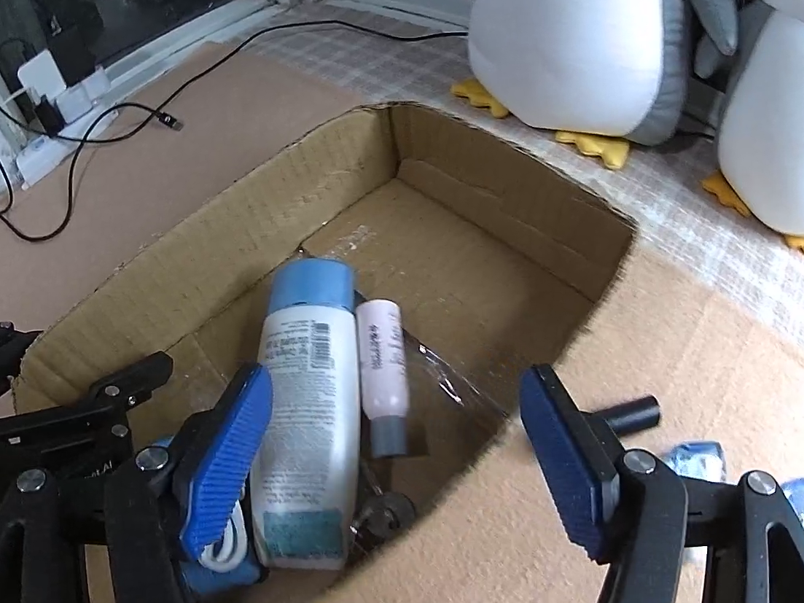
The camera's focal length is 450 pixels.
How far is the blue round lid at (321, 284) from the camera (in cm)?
22.2
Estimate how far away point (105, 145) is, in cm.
38.7
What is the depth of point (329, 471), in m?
0.158
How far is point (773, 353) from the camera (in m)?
0.184
